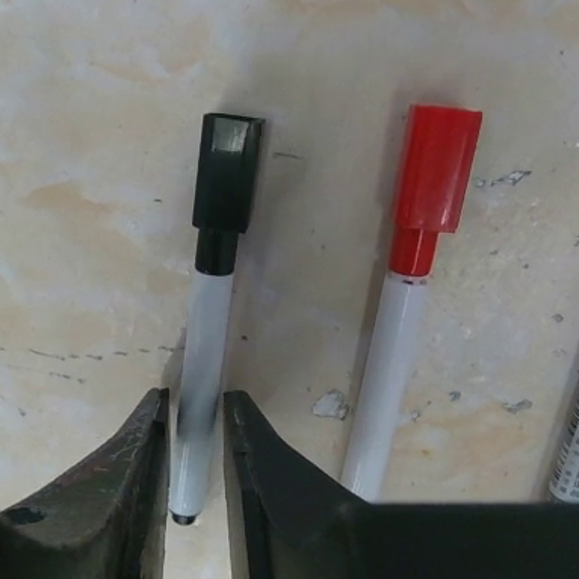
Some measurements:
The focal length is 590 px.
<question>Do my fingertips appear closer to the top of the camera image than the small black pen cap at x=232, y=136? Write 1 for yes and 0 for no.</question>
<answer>0</answer>
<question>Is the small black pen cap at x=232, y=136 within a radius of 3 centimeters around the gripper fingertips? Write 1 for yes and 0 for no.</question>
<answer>0</answer>
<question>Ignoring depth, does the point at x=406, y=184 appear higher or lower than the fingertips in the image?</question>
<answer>higher</answer>
